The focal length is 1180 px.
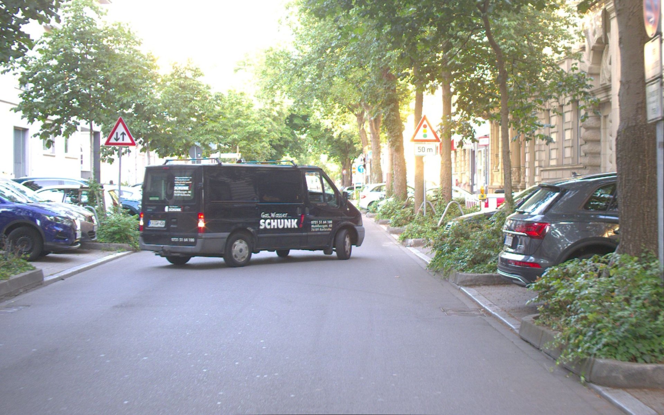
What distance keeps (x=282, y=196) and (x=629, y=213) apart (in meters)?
12.3

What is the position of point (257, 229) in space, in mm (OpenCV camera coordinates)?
(-1378, 492, 22621)

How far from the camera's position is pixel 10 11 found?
16.2 metres

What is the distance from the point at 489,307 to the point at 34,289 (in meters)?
6.90

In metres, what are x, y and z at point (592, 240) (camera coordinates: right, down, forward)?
(2.95, 0.41, 13.31)

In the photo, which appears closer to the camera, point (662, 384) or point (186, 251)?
point (662, 384)

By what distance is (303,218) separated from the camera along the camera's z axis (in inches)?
929

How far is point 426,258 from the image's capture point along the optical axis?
25092 millimetres

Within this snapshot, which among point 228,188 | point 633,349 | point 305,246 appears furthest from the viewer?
point 305,246

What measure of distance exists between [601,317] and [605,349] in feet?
2.19

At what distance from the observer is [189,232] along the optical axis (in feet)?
72.8

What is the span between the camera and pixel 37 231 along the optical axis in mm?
22818

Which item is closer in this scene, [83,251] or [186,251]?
[186,251]

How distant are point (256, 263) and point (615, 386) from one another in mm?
13969

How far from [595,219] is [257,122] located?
219ft

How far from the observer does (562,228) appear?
44.2 feet

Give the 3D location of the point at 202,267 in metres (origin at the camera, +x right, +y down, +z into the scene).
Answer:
(-2.44, 1.22, 22.76)

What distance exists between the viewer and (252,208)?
22393 mm

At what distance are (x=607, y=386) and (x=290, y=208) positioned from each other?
14317mm

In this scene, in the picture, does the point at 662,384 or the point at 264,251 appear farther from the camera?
the point at 264,251

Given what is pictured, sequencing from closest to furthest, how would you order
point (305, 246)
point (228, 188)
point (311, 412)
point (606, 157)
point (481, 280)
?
point (311, 412) → point (481, 280) → point (228, 188) → point (305, 246) → point (606, 157)

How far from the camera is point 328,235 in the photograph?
2384cm

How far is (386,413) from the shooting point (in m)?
8.16
